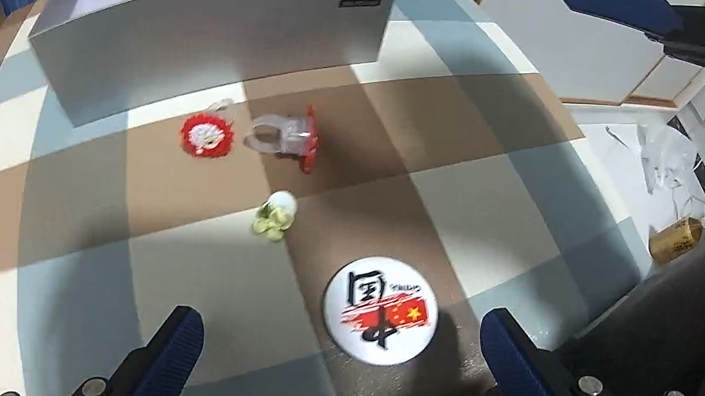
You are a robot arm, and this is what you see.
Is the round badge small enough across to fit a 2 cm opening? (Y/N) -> N
